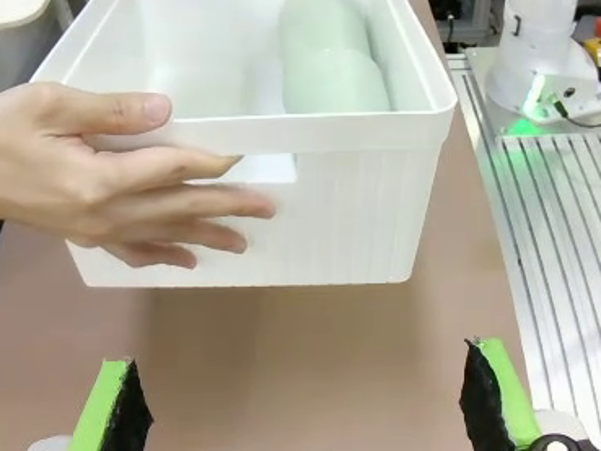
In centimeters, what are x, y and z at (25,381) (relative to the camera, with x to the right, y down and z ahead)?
(-28.8, 17.0, 56.5)

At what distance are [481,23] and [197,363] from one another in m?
2.00

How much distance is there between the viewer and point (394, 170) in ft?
1.10

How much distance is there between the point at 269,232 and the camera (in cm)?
36.9

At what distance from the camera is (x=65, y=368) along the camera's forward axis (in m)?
0.57

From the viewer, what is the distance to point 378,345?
0.58m

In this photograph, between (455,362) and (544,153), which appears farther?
(544,153)

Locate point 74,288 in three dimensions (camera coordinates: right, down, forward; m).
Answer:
(-0.255, 0.074, 0.635)

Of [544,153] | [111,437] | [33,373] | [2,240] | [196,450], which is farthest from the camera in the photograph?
[544,153]

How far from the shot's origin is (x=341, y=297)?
24.11 inches

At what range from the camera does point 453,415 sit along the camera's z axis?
1.723 ft

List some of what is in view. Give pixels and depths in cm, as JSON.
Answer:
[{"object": "basket", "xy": [346, 204], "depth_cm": 35.4}]

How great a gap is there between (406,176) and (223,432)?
0.32m

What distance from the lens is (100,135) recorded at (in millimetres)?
304

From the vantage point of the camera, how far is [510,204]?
33.16 inches

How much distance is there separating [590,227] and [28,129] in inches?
30.92

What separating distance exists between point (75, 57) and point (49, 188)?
0.563ft

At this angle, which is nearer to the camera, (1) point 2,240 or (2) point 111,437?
(2) point 111,437
